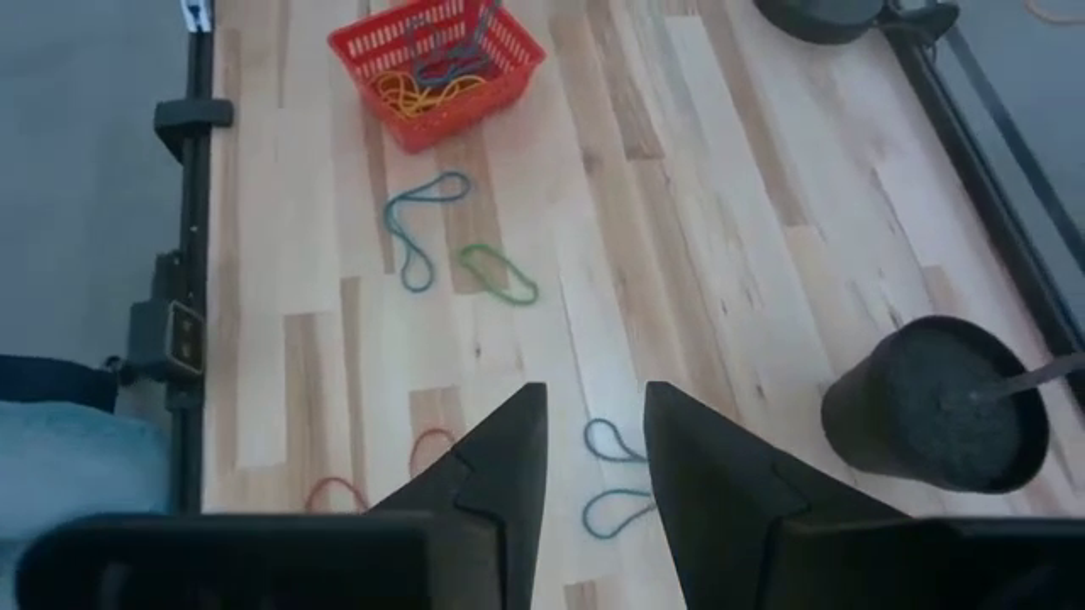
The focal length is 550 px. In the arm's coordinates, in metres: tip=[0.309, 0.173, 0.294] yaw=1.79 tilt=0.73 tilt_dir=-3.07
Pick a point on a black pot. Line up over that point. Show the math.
Black pot: pixel (899, 432)
Going straight down, the gripper lands at: (502, 486)
Offset right in the image ≈ 0.257 m
Offset up in the image ≈ 0.033 m
Image right, in the arm's axes = (cos(yaw), sin(yaw)) = (cos(1.79), sin(1.79)) = (-0.217, 0.976)
Image up, in the arm's axes = (-sin(yaw), cos(yaw)) = (-0.976, -0.217)
Move = offset right × image right + offset up × image up = 0.257 × (-0.217, 0.976) + 0.033 × (-0.976, -0.217) = (-0.088, 0.244) m
New position = tip + move = (0.309, 0.173) + (-0.088, 0.244) = (0.221, 0.417) m
Length of the move = √((-0.088)² + 0.244²) = 0.259 m
Lined up to begin with (within 0.02 m)? 0.259 ≥ 0.02, so no
